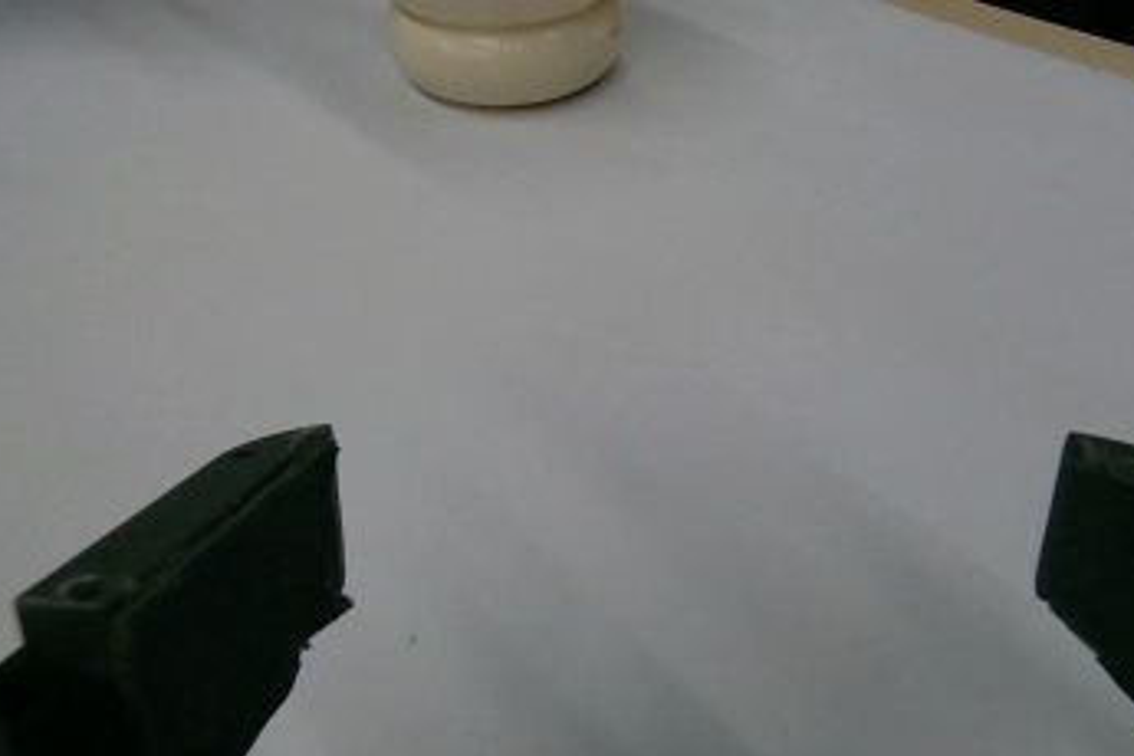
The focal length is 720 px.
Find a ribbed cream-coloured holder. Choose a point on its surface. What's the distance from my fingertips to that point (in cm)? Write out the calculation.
Where the fingertips would meet: pixel (673, 436), depth: about 11.2 cm
Ribbed cream-coloured holder: pixel (488, 54), depth: about 28.1 cm
Ahead = object depth - fingertip depth = 28.1 - 11.2 = 16.9 cm
Right of the fingertips: about -6.0 cm
Down from the fingertips: about -14.1 cm
Straight-line distance = sqrt(ahead^2 + right^2 + down^2) = sqrt(16.9^2 + (-6.0)^2 + (-14.1)^2) = 22.8 cm
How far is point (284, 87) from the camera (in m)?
0.317
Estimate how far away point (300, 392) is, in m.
0.201
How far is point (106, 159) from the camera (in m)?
0.280
